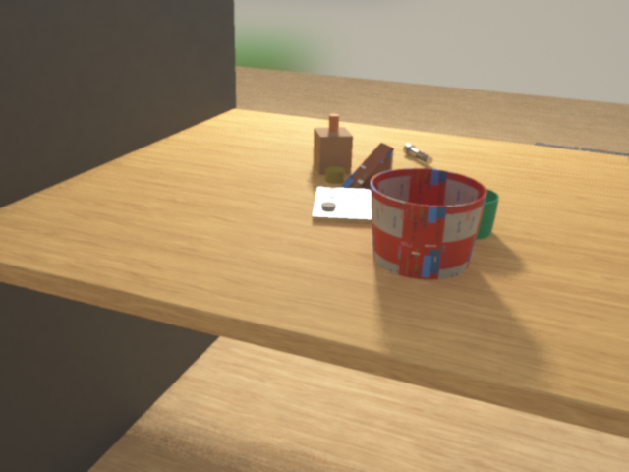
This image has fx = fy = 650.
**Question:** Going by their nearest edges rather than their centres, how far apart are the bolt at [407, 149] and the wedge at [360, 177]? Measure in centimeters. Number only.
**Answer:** 13

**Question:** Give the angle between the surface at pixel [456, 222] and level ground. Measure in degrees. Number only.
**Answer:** 85

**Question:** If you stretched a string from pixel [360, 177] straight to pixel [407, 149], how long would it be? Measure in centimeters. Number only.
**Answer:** 23

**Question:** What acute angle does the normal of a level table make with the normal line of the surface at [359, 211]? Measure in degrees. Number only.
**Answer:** 0

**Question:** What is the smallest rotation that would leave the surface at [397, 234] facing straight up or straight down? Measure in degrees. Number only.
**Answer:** 84

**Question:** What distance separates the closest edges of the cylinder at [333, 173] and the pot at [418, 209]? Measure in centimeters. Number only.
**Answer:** 25

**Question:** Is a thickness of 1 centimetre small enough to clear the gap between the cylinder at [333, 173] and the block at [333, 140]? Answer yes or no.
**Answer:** Yes.

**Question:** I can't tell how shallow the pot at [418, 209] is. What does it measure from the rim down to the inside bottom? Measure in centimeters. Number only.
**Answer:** 10

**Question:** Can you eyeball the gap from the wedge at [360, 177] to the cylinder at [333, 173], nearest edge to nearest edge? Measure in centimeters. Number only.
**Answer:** 1

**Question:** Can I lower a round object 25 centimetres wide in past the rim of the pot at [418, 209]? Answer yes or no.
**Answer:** No.

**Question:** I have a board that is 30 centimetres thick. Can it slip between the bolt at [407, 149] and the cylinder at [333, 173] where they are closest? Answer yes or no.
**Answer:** No.

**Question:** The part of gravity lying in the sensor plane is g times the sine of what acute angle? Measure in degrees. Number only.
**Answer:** 66

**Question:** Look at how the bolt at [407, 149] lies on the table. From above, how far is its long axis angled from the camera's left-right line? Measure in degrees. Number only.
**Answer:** 67

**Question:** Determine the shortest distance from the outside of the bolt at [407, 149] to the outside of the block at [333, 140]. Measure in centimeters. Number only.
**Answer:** 14

